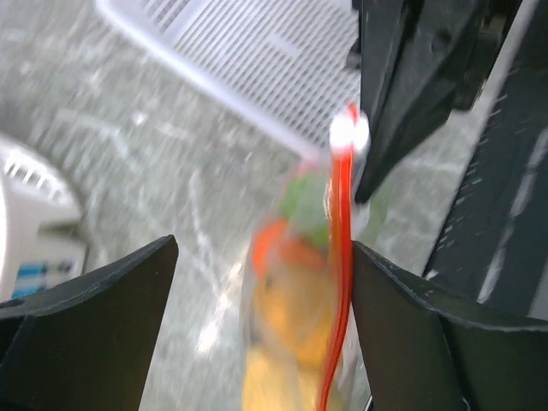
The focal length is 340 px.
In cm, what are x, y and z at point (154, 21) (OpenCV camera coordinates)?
(-16.8, -26.5, 47.2)

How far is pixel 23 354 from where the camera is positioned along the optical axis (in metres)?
0.06

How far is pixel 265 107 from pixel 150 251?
0.35 metres

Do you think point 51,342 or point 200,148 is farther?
point 200,148

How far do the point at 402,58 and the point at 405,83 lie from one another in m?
0.01

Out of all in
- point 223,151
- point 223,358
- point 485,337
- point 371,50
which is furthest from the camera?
point 223,151

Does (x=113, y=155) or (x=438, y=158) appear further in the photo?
(x=113, y=155)

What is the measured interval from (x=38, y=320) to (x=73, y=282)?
0.03 metres

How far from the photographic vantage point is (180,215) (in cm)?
43.2

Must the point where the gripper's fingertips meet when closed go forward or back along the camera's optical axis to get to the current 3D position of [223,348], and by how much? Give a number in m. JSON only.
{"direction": "forward", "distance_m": 0.257}

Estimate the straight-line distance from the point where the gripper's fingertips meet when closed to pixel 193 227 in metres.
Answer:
0.29

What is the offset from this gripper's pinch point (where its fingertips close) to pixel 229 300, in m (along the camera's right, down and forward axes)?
(-0.048, 0.096, 0.264)

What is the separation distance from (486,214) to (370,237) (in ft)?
0.46

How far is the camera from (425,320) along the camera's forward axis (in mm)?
72

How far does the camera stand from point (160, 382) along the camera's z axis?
16.01 inches

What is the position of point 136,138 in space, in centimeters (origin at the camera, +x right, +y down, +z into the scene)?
(-18.4, -9.4, 45.1)

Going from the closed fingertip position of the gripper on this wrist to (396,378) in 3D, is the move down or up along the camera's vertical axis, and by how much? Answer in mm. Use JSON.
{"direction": "down", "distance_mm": 27}

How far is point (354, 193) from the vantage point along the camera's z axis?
16.7 cm

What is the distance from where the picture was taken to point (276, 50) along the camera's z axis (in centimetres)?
45.1

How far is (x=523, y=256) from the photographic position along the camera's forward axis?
0.39 meters

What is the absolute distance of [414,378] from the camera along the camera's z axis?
0.08 m

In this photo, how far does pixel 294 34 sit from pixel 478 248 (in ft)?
1.18

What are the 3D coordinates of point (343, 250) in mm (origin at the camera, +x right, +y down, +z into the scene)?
(30, 18, 140)

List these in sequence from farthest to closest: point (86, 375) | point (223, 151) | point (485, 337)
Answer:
point (223, 151) → point (86, 375) → point (485, 337)

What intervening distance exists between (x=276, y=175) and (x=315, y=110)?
0.329ft

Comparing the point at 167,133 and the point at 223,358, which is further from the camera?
the point at 167,133

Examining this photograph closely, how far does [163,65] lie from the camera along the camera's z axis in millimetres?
463
